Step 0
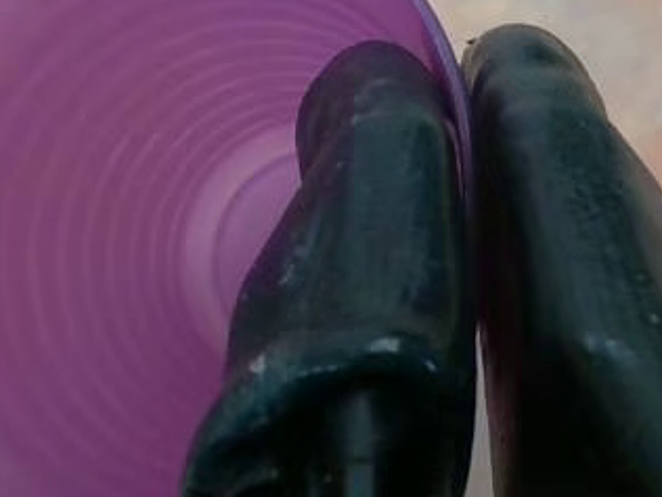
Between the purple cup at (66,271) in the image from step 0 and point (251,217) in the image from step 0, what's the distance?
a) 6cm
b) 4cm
b

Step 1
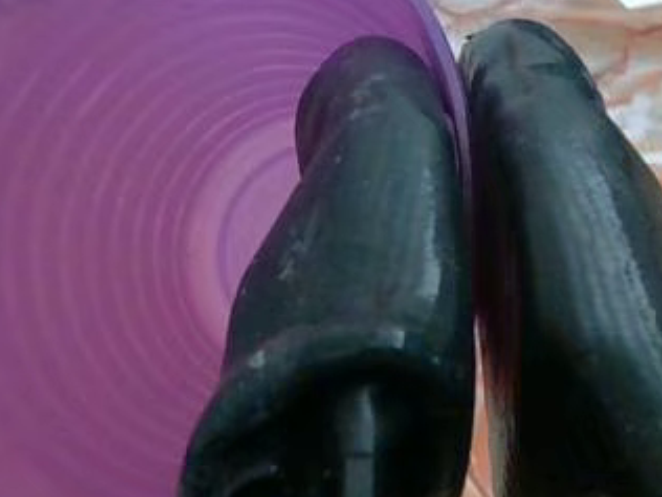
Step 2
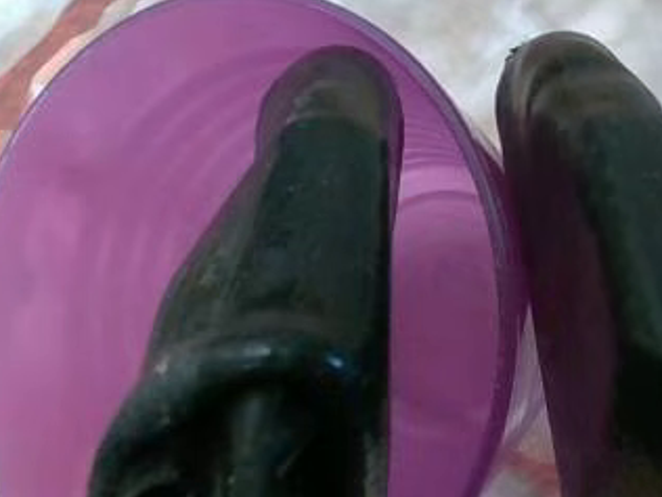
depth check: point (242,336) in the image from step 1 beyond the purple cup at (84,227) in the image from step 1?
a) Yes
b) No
b

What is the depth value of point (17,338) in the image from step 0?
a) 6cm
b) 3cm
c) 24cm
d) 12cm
d

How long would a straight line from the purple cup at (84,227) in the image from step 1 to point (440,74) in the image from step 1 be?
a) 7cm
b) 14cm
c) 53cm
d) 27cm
a

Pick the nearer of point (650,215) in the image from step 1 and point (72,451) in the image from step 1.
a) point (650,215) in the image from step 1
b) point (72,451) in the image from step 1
a

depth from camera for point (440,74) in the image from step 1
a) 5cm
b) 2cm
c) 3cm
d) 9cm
d

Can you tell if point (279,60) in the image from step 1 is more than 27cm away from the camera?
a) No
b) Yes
a

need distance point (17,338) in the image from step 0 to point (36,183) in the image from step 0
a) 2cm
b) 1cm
a

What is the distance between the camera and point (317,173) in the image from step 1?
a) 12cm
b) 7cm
b

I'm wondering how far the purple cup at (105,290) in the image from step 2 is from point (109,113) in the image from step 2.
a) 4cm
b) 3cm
b

